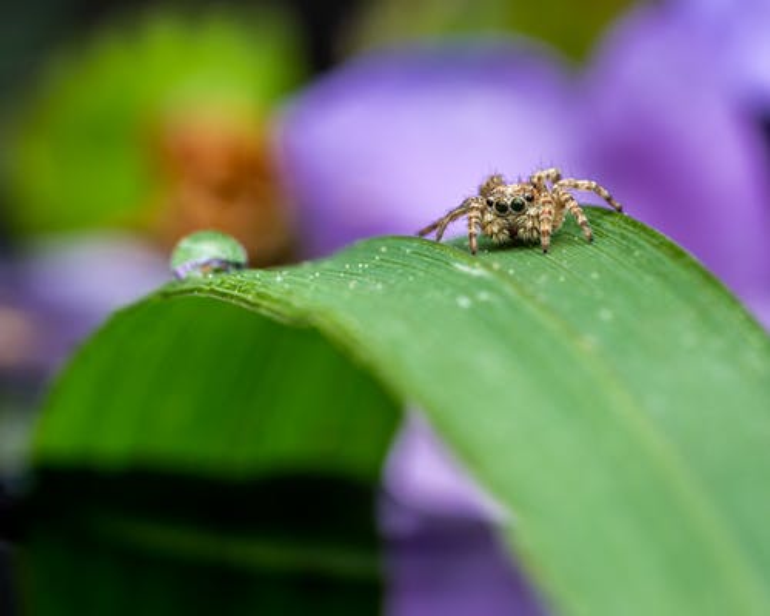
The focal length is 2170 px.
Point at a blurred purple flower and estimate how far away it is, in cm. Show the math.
Position in the image: (418, 136)
Endpoints: (288, 182), (569, 83)
Size in pixels = √((569 − 288)² + (182 − 83)²) = 298 px
True size ≈ 2.6 cm
Distance from the camera = focal length × true size / size in pixels = 2170 × 2.6 / 298 = 18.9 cm
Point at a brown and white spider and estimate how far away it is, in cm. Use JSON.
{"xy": [522, 210], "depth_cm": 10.2}
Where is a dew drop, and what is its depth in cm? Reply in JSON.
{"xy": [207, 254], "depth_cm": 10.5}
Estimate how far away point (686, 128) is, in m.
0.17
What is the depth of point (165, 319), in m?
0.11
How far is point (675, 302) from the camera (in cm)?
8.8
